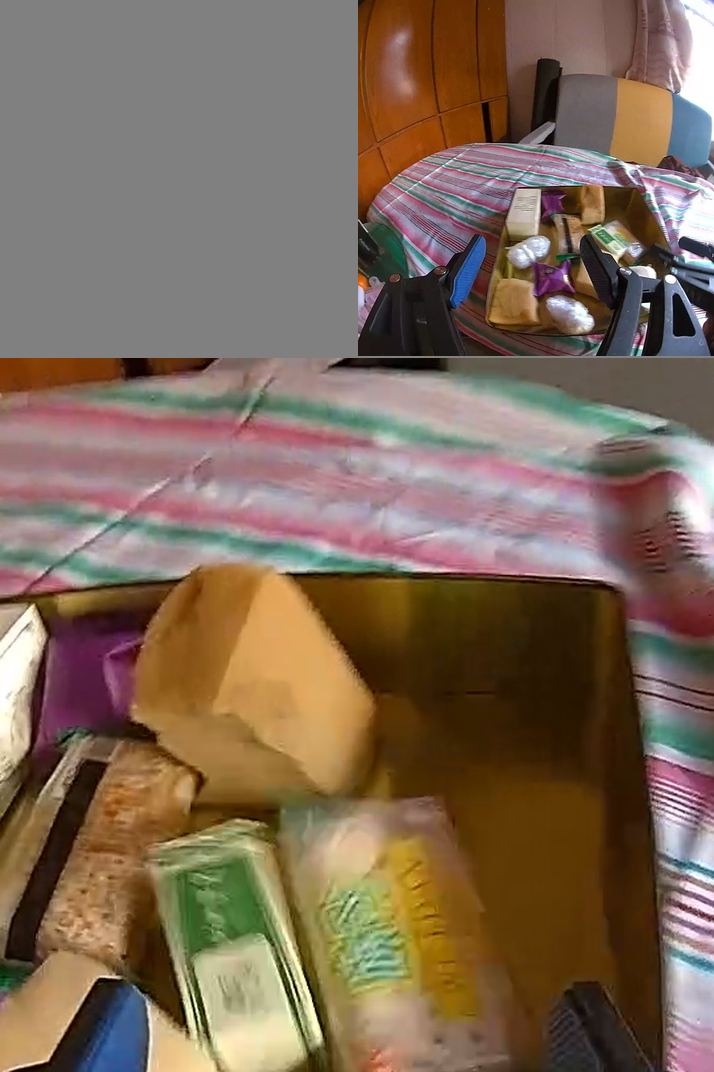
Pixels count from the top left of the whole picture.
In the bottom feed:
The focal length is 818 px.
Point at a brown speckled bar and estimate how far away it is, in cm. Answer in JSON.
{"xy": [111, 871], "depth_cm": 23.4}
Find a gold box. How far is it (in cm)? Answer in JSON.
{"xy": [522, 702], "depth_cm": 28.1}
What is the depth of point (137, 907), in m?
0.23
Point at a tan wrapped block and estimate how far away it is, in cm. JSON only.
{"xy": [257, 702], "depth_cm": 22.3}
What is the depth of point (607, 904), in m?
0.22
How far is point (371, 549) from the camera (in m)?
0.37
